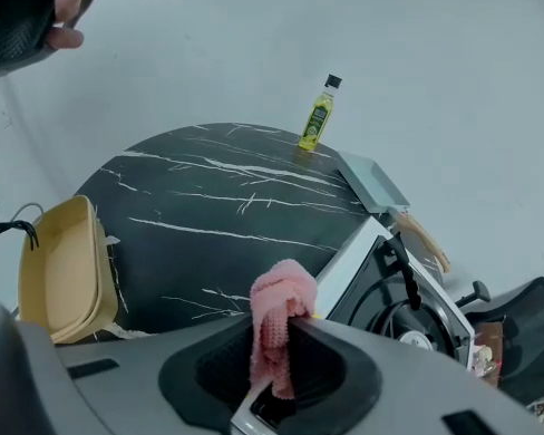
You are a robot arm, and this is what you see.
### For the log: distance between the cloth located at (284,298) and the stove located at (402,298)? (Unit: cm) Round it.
14 cm

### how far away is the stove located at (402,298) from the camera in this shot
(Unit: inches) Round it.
5 in

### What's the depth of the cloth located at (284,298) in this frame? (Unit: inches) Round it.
3 in

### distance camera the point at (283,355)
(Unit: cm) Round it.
8 cm

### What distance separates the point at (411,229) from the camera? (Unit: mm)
298 mm

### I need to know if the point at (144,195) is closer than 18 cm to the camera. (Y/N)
N

